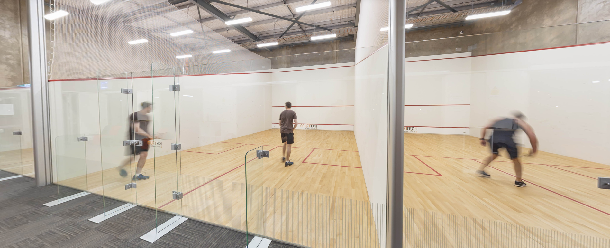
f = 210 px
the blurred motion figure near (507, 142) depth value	431.5 cm.
